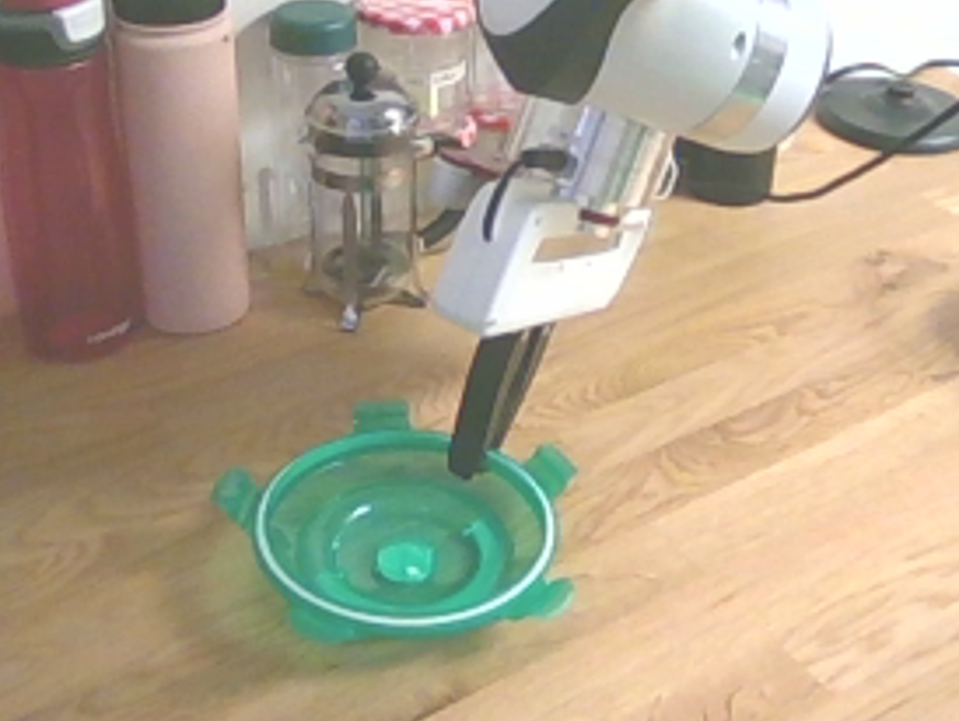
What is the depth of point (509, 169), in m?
0.685
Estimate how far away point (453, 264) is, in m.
0.695
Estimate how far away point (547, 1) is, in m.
0.604
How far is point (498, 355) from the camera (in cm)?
76.3
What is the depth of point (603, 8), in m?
0.594
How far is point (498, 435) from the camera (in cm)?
80.2
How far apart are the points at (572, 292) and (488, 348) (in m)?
0.059
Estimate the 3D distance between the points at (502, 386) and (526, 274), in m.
0.085
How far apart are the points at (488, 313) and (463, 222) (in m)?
0.047
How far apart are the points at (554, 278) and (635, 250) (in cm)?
11.3
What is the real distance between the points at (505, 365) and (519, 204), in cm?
11.6
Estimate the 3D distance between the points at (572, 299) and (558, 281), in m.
0.035
